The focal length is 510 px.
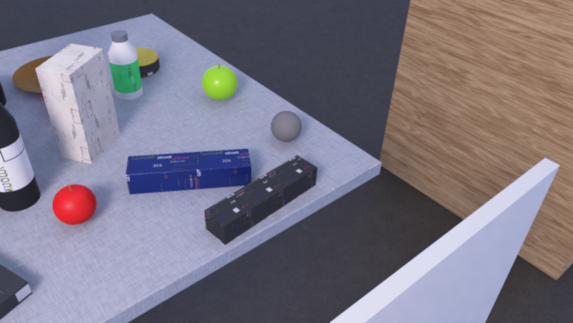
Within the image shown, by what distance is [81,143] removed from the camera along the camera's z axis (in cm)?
83.8

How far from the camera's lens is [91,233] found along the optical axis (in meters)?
0.738

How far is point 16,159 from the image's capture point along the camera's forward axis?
72.4 centimetres

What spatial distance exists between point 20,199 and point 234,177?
32.1 cm

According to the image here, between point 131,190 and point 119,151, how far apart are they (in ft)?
0.400

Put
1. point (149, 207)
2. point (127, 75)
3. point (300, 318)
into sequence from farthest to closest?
point (300, 318) > point (127, 75) > point (149, 207)

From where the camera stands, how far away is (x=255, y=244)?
2.504ft

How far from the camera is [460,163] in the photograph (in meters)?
1.912

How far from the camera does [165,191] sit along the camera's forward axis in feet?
2.668

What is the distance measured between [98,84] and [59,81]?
2.95 inches

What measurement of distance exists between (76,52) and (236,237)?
39.4 cm

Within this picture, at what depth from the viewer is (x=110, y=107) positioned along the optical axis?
88.5cm

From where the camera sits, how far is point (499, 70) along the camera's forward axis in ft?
5.403

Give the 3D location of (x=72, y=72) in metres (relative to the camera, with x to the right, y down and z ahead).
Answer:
(-0.322, -0.133, 0.763)

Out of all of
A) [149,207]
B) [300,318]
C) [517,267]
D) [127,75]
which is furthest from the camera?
[517,267]

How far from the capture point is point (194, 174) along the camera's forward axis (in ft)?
2.630

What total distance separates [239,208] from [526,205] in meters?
0.385

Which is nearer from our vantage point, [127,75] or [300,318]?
[127,75]

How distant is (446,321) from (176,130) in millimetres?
570

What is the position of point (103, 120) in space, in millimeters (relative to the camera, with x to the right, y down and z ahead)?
(-314, -71, 871)

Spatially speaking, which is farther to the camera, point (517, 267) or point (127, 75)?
point (517, 267)

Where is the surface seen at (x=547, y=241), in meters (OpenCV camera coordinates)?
(0.902, 0.275, 1.753)
